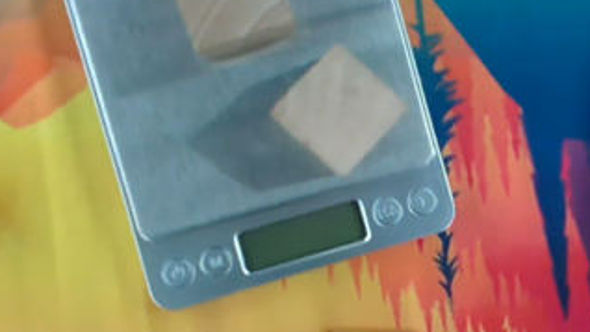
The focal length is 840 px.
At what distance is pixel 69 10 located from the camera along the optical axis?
0.916 ft

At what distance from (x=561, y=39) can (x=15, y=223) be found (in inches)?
7.87

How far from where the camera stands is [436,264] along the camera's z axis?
296 millimetres

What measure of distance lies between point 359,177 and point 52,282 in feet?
0.355

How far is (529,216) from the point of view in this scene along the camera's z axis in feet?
0.975

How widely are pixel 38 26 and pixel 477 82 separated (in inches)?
5.97

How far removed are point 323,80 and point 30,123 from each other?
4.16 inches

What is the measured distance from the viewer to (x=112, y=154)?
11.03 inches

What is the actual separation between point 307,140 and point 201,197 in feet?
0.165

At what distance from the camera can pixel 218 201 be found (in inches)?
11.08

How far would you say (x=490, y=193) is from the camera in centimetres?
29.7

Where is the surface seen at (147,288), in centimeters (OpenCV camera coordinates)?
(-4.8, 4.0, 28.3)

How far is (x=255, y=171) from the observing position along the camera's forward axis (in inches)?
11.06

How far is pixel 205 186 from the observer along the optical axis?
28.1 cm

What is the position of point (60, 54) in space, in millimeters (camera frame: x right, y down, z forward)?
(-78, -37, 292)

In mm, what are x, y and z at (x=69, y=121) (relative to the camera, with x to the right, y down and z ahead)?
(-75, -15, 292)

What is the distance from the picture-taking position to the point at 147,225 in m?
0.281

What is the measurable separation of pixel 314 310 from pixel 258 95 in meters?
0.078
